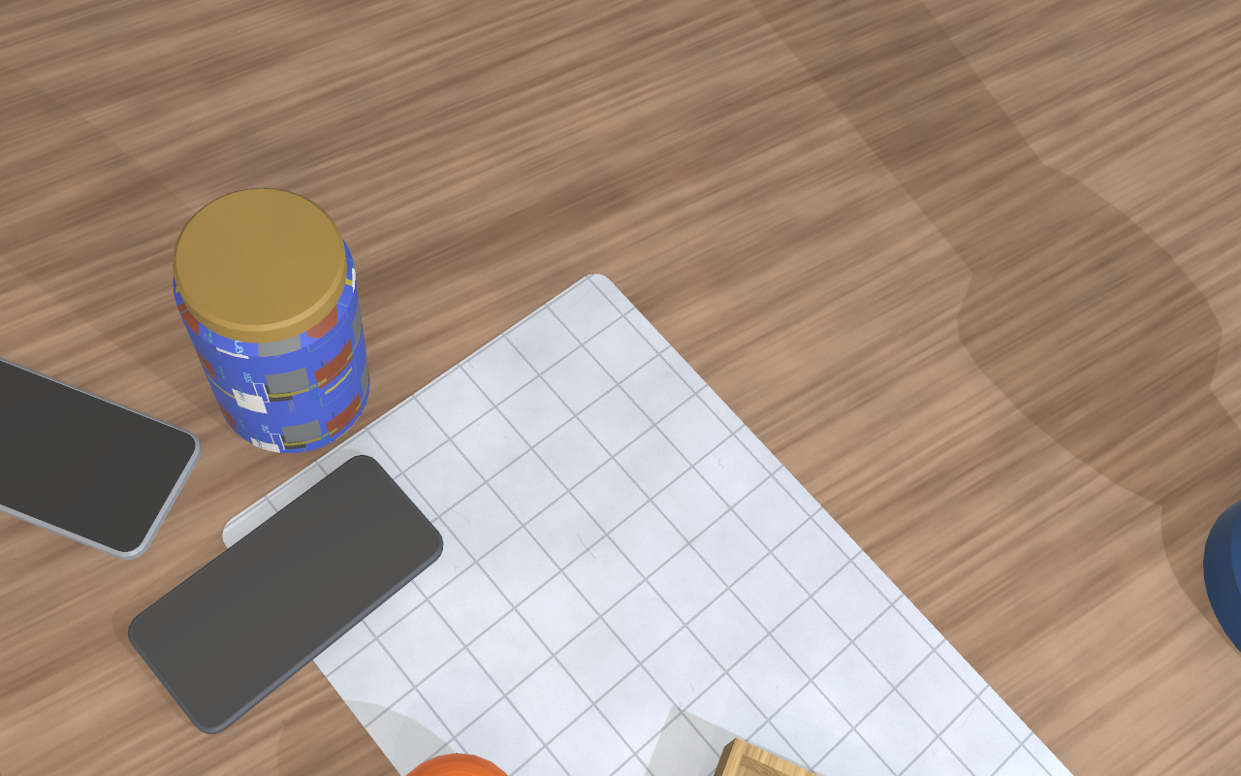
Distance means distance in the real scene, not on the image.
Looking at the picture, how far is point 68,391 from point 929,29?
1.962 ft

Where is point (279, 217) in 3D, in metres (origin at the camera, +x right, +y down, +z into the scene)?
(-0.154, -0.077, 0.543)

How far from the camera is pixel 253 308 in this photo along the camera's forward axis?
522 millimetres

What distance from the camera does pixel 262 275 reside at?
20.84 inches

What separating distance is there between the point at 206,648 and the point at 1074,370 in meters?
0.517

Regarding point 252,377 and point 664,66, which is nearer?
point 252,377

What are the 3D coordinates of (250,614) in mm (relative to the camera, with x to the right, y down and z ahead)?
(-183, 112, 595)

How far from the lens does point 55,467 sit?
2.020 feet

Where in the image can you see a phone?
(284,593)

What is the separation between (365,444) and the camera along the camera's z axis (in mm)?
650

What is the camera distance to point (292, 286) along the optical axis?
0.529 m

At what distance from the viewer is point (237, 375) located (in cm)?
55.6

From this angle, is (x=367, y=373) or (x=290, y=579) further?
(x=367, y=373)

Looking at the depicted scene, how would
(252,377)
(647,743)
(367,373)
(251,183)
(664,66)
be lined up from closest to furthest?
(252,377) → (647,743) → (367,373) → (251,183) → (664,66)

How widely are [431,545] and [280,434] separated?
96 mm

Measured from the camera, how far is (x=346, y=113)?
29.18 inches

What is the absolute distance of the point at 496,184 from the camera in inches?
28.86

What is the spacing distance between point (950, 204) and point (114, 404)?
51.4cm
